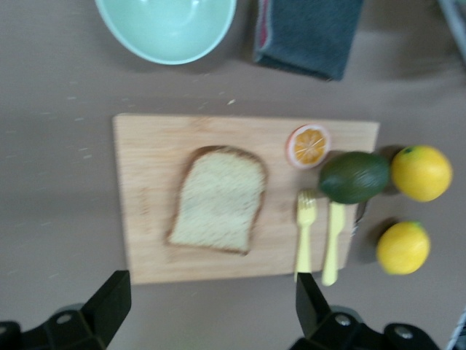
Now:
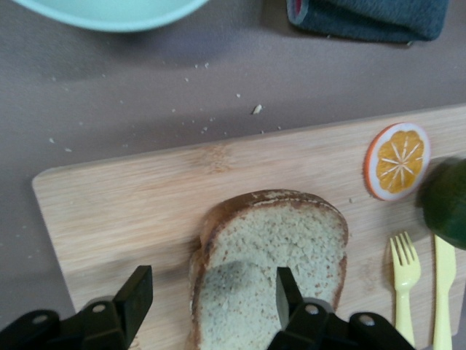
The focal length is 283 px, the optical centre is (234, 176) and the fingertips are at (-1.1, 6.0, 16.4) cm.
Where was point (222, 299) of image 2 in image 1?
[192, 196]
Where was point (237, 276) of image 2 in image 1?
[201, 186]
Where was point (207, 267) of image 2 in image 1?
[186, 176]
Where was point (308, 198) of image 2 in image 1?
[247, 153]
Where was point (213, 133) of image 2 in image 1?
[205, 110]
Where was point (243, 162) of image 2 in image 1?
[217, 128]
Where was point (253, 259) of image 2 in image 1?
[211, 179]
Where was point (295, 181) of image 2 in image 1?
[244, 144]
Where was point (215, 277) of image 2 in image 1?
[189, 183]
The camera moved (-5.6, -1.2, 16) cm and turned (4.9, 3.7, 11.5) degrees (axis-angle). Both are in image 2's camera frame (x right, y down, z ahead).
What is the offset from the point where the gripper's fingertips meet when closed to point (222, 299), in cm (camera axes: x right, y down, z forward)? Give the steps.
Match in image 1: (192, 196)
Lens distortion: small
With the camera's turn undone = (192, 196) rotated by (-4.9, -3.7, -11.5) degrees = (180, 231)
Disparity in y = 231 − 299 = -68 px
Pixels from centre = 231 − 176 = 55 px
Depth = (focal length × move down − pixels from centre × move ahead) ÷ disparity = (283 × (-1.2) − 55 × 16) ÷ (-68) = (-339.6 − 880) ÷ (-68) = -1219.6 ÷ (-68) = 17.9 cm
Right of the camera = (x − centre x) × depth ÷ focal length = (222 − 234) × 17.9 ÷ 283 = -0.8 cm
Down from the camera = (y − centre y) × depth ÷ focal length = (299 − 176) × 17.9 ÷ 283 = 7.8 cm
Offset = (right, down, depth) − fingertips = (-0.8, 7.8, 17.9) − (-1.1, 6.0, 16.4) = (0.3, 1.8, 1.5) cm
Between the fingers? no
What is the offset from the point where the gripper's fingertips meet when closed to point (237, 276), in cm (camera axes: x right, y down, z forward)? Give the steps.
Match in image 1: (201, 186)
Lens distortion: small
With the camera's turn undone = (201, 186) rotated by (-4.9, -3.7, -11.5) degrees = (187, 219)
Disparity in y = 219 − 276 = -57 px
Pixels from centre = 219 − 176 = 43 px
Depth = (focal length × move down − pixels from centre × move ahead) ÷ disparity = (283 × (-1.2) − 43 × 16) ÷ (-57) = (-339.6 − 688) ÷ (-57) = -1027.6 ÷ (-57) = 18.0 cm
Right of the camera = (x − centre x) × depth ÷ focal length = (237 − 234) × 18.0 ÷ 283 = 0.2 cm
Down from the camera = (y − centre y) × depth ÷ focal length = (276 − 176) × 18.0 ÷ 283 = 6.4 cm
Offset = (right, down, depth) − fingertips = (0.2, 6.4, 18.0) − (-1.1, 6.0, 16.4) = (1.3, 0.4, 1.6) cm
Between the fingers? no
